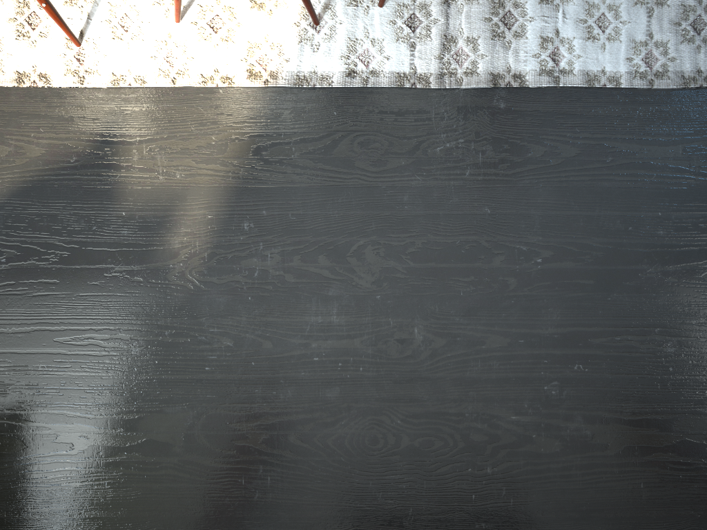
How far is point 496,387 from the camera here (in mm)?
1713

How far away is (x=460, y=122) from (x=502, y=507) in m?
1.08

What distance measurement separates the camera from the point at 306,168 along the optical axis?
1.71 m

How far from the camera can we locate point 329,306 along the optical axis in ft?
5.62

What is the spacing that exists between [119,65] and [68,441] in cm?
106

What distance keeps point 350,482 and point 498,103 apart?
1.14m

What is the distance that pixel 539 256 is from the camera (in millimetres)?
1713

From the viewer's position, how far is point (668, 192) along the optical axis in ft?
5.62

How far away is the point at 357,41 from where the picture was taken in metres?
1.71

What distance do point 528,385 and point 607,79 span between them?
88cm

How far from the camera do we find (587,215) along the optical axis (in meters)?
1.71

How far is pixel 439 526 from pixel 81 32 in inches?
67.0

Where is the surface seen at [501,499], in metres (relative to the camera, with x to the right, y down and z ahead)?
(0.41, 0.66, 1.71)

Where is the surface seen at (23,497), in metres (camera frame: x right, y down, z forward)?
(-0.92, 0.65, 1.71)

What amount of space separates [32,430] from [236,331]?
63 cm

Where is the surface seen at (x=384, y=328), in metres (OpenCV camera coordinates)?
(0.09, 0.18, 1.71)

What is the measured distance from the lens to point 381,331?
1.71 m

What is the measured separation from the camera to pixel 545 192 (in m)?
1.71
